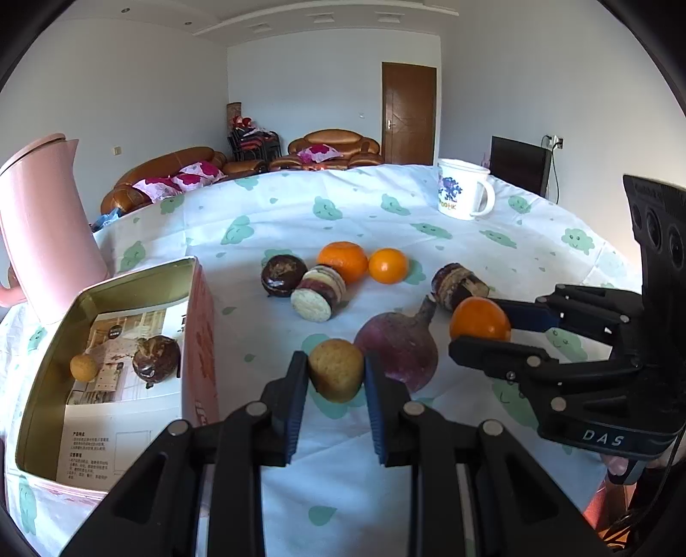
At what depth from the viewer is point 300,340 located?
7.56 inches

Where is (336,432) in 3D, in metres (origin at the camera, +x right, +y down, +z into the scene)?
(0.001, 0.078, 0.132)

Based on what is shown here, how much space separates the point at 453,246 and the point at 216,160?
3653 mm

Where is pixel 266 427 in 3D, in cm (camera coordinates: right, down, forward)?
(-2.2, 4.3, 7.4)

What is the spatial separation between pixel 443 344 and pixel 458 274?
0.197ft

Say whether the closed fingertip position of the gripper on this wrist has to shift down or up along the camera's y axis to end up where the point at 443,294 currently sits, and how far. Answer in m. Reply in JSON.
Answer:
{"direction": "up", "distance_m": 0.034}

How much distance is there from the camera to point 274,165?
3156 millimetres

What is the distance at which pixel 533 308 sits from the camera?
0.409 feet

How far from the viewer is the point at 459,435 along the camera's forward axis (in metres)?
0.067

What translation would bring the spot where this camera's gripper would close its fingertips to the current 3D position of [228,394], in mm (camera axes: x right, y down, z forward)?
(-70, 32, 22)

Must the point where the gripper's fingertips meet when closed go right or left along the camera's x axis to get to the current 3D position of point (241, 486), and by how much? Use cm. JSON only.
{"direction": "left", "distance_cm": 2.2}

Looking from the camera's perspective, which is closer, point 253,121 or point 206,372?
point 206,372

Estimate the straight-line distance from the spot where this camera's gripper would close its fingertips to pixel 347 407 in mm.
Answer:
38

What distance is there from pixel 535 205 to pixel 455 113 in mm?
3615

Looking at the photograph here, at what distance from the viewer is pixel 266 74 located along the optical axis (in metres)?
3.097

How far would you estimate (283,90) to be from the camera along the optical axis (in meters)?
3.260

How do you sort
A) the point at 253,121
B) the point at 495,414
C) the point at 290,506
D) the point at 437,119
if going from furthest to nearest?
the point at 253,121 → the point at 437,119 → the point at 495,414 → the point at 290,506

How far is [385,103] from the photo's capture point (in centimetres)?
330.4

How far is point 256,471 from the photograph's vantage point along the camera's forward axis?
0.057 meters

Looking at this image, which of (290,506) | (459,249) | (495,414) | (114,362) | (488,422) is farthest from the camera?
(459,249)

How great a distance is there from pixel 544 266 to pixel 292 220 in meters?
0.381

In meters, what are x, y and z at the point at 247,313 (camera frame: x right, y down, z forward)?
(-0.076, 0.018, 0.217)

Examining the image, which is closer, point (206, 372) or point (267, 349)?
point (206, 372)

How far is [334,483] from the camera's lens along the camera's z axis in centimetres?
10.8

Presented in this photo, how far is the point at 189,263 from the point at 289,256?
0.311 ft

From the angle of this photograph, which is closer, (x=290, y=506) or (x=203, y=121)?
(x=290, y=506)

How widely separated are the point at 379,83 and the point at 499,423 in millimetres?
4544
